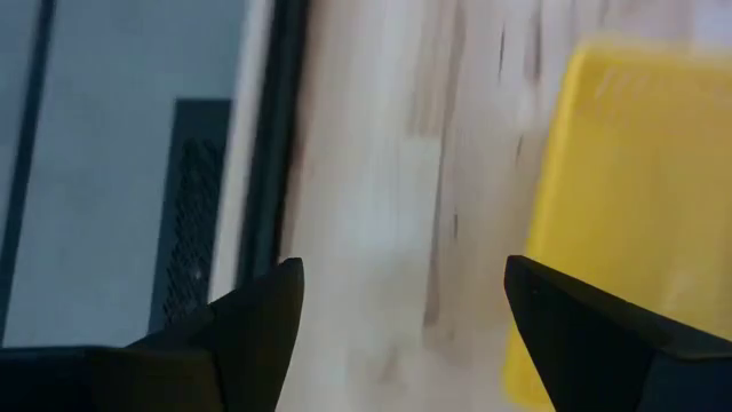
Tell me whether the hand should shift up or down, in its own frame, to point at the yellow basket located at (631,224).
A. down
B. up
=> A
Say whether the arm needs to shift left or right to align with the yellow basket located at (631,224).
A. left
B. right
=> B
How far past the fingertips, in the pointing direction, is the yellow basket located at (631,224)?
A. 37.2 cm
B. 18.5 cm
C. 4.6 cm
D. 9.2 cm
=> D
